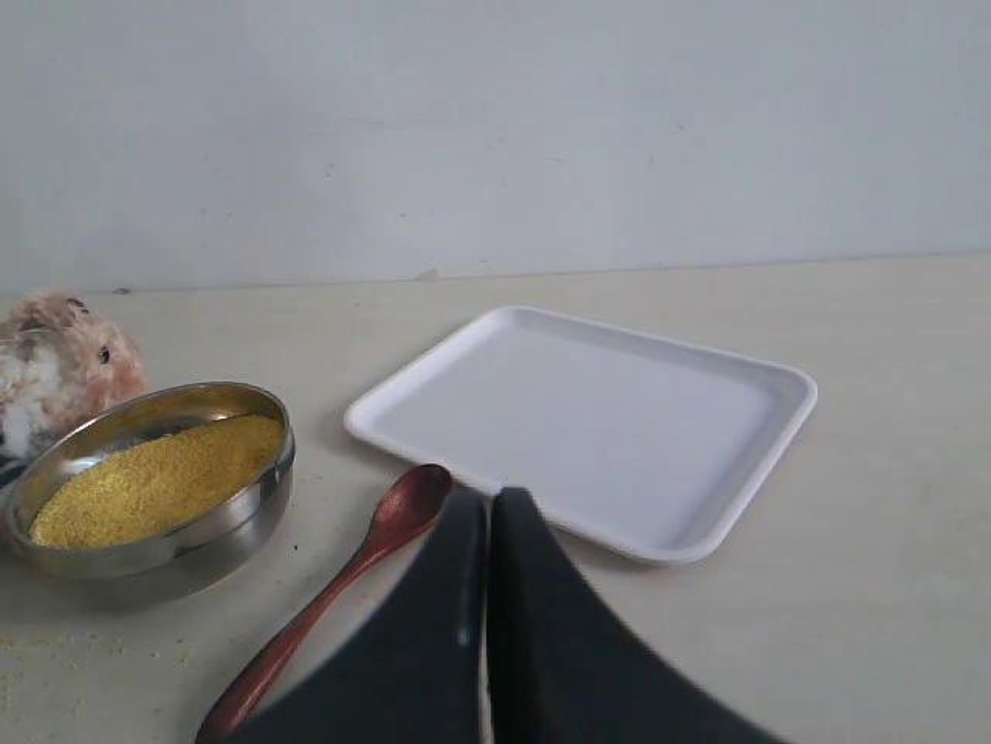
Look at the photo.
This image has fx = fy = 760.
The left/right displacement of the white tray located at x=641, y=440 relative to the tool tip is 9.4 centimeters to the right.
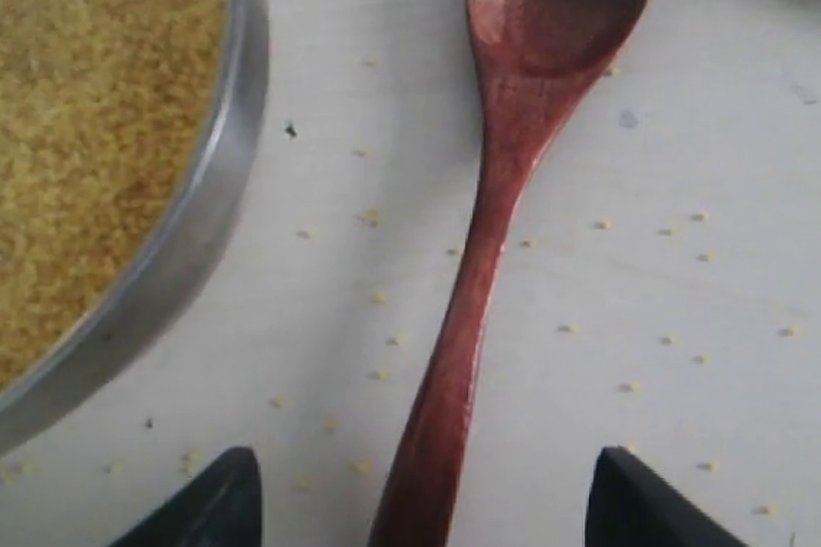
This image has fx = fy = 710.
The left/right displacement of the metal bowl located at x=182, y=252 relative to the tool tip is 3.3 centimeters to the left.
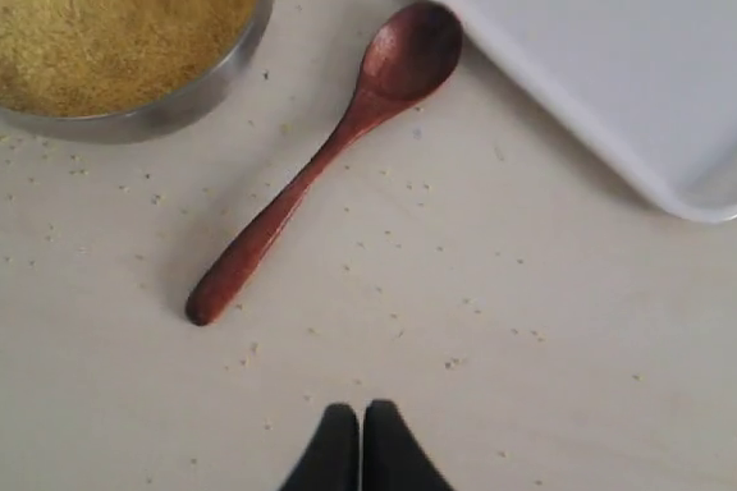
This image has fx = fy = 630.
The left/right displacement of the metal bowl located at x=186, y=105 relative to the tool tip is 6.2 centimeters to the left.
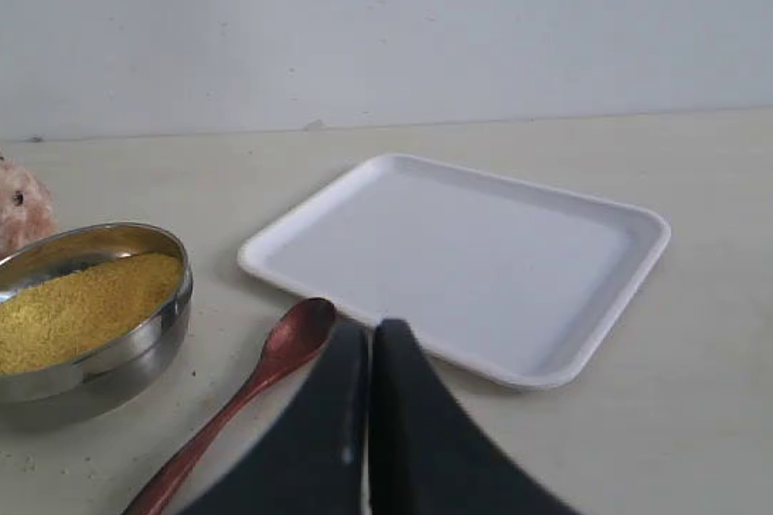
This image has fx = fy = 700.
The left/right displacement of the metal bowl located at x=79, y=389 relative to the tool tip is 14.6 centimeters to the left.
